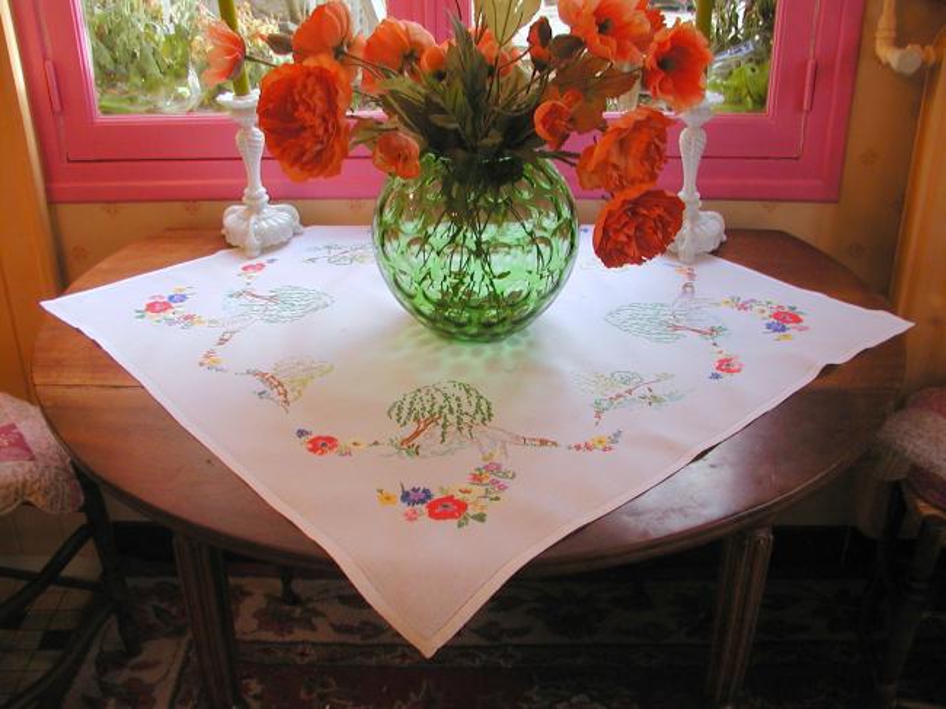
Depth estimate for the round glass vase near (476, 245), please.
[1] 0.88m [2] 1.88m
[2]
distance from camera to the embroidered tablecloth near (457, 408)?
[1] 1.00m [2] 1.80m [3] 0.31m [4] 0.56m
[2]
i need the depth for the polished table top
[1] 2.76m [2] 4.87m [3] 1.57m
[3]
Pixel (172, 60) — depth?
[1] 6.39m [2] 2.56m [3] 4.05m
[2]
